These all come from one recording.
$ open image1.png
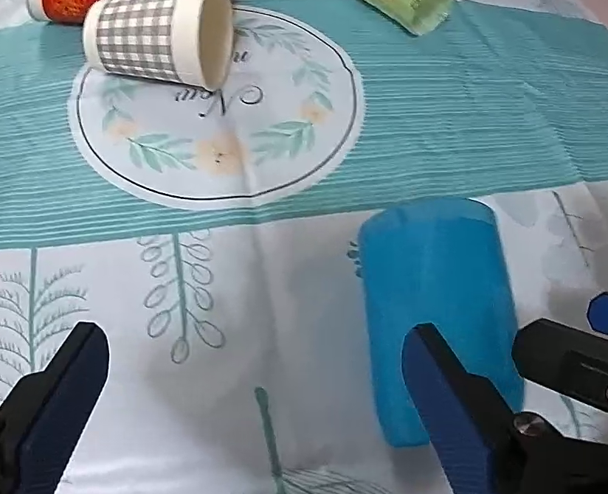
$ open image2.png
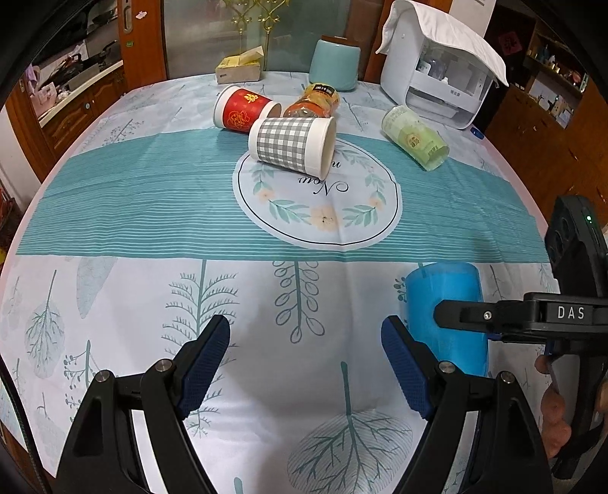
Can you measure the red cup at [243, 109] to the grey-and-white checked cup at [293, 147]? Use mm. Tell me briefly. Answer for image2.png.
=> I get 110 millimeters.
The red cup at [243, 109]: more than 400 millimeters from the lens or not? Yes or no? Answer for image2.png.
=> no
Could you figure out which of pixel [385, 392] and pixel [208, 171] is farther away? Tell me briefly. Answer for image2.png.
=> Pixel [208, 171] is deeper.
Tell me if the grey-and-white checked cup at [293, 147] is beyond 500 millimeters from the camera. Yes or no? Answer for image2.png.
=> no
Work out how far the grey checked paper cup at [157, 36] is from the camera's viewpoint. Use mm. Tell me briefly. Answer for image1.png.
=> It's roughly 234 millimeters from the lens.
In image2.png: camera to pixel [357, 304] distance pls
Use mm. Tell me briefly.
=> Maybe 188 millimeters.
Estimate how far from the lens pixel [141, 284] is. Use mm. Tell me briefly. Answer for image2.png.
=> 171 millimeters or so.
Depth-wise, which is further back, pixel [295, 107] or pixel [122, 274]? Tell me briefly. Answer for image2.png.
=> Probably pixel [295, 107].
